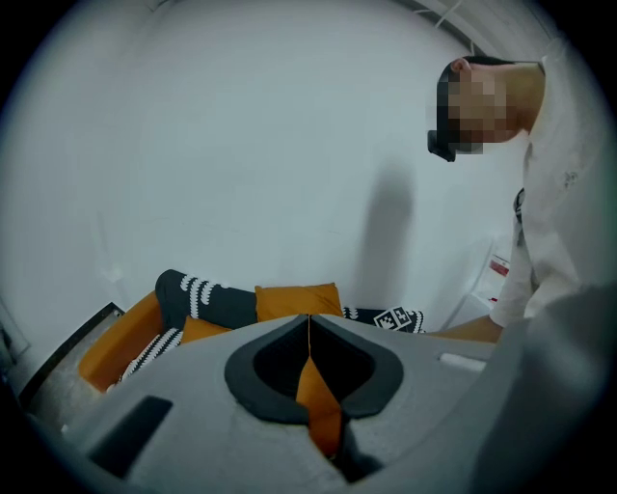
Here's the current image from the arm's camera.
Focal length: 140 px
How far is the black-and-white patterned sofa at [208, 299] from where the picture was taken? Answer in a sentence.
The depth of the black-and-white patterned sofa at [208, 299] is 601 millimeters.
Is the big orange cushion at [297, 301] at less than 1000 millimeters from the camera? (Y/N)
Y
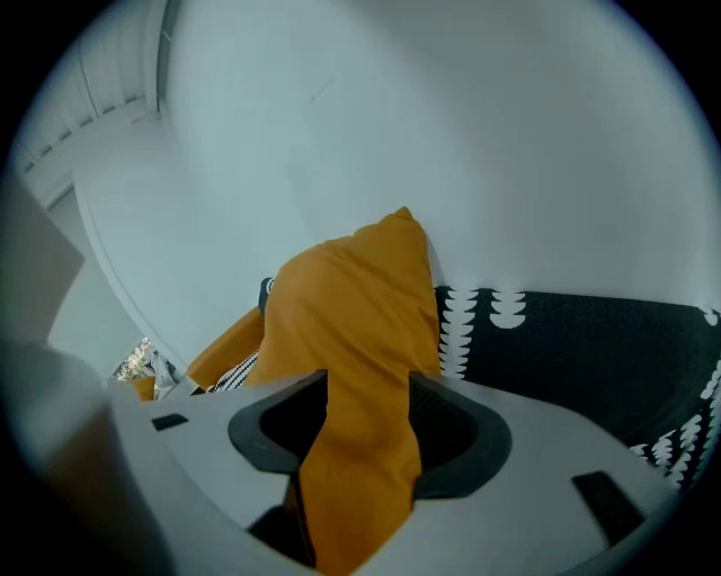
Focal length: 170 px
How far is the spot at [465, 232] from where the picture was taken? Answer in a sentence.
The depth of the spot at [465, 232] is 210 millimeters.
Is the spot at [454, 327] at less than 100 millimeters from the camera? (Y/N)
N
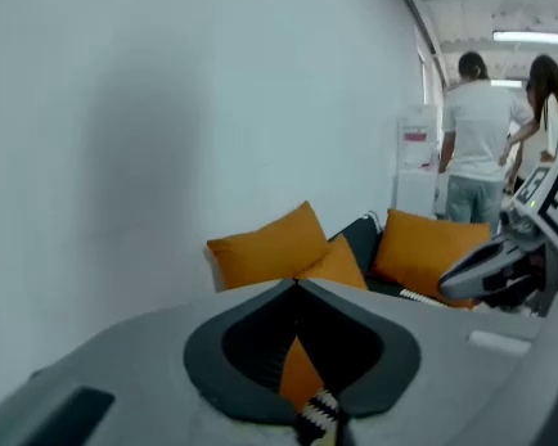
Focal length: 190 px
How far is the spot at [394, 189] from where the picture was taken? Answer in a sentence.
The depth of the spot at [394, 189] is 1364 millimeters.
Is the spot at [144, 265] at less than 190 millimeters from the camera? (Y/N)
N
